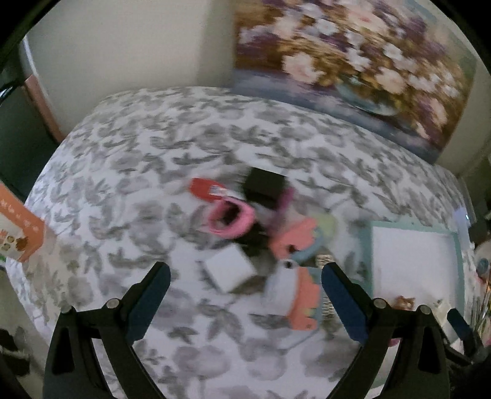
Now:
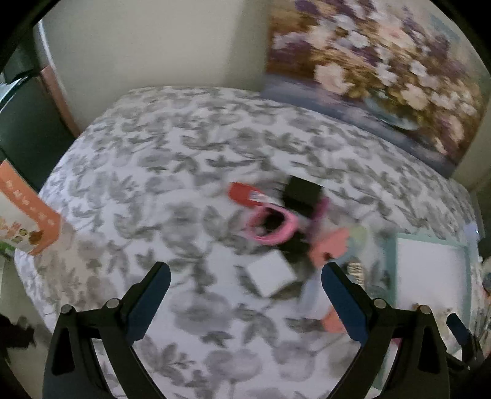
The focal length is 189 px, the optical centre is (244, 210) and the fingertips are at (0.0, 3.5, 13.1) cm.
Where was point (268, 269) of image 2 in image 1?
[227, 263]
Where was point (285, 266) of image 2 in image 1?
[243, 259]
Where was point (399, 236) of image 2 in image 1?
[377, 225]
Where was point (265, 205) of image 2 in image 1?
[224, 199]
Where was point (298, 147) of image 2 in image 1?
[265, 139]
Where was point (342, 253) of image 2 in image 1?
[308, 244]
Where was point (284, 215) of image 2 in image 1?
[239, 208]
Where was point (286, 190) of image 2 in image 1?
[246, 182]
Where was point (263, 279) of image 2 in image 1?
[222, 273]
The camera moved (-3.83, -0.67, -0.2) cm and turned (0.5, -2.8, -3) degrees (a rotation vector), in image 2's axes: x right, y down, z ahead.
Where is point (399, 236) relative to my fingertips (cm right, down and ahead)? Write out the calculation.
In image 1: (377, 225)
Lens distortion: too large to triangulate
Depth ≈ 20.8 cm
Right of the camera ≈ 23.0 cm
Down from the camera ≈ 3.8 cm
From the fingertips = (right, down, depth) - fingertips = (23.0, 3.8, 20.8) - (0.0, 3.5, 13.1) = (23.0, 0.3, 7.7) cm
Between the fingers? no
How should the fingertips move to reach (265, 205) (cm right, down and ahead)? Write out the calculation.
In image 1: (224, 199)
Lens distortion: small
Without the rotation = (224, 199) rotated by (-0.5, 2.8, 3) degrees = (234, 200)
Disparity in x = 234 - 265 = -31 px
Pixels from centre = 234 - 244 = -10 px
Depth = (focal length × move right - pixels from centre × move ahead) / disparity = (189 × (-3.83) - (-10) × (-0.2)) / (-31) = (-723.87 - 2) / (-31) = -725.87 / (-31) = 23.4 cm
Right of the camera = (x - centre x) × depth / focal length = (265 - 244) × 23.4 / 189 = 2.6 cm
Down from the camera = (y - centre y) × depth / focal length = (205 - 210) × 23.4 / 189 = -0.6 cm
From the fingertips = (right, down, depth) - fingertips = (2.6, -0.6, 23.4) - (0.0, 3.5, 13.1) = (2.6, -4.1, 10.3) cm
Between the fingers? no
